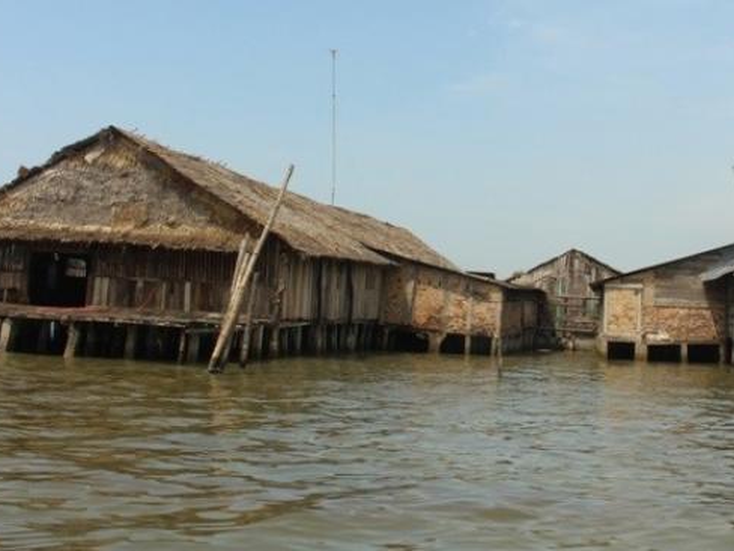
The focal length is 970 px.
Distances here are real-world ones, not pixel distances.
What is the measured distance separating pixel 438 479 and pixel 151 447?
9.77 ft

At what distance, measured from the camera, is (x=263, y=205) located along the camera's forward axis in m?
25.5

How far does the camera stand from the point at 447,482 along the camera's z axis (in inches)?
350

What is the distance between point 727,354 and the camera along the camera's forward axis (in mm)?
29322

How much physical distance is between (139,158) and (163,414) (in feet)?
41.0

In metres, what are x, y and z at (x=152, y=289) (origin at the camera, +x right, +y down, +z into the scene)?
(-5.03, 0.34, 22.79)

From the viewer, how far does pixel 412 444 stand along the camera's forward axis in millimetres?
11074

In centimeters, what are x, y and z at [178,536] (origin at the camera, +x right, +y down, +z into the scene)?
(-128, 176, 656)

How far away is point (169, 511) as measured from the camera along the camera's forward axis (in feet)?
23.8

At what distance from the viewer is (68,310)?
20.8 m

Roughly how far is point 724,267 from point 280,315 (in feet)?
45.9

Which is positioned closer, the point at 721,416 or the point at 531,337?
the point at 721,416

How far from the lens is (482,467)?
9.80m

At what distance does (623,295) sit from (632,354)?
2.31 meters

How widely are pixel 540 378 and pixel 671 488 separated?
12.6 m

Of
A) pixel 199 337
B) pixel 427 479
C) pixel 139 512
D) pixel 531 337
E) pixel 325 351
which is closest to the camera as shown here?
pixel 139 512

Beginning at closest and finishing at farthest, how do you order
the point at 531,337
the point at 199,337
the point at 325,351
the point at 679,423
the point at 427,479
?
the point at 427,479 < the point at 679,423 < the point at 199,337 < the point at 325,351 < the point at 531,337

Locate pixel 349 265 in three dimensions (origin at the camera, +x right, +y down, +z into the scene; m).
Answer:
(-0.50, -0.28, 27.92)

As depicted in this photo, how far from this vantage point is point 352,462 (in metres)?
9.70

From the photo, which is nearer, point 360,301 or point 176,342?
point 176,342

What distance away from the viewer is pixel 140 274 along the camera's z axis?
2286 cm

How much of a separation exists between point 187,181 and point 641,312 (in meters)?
14.6
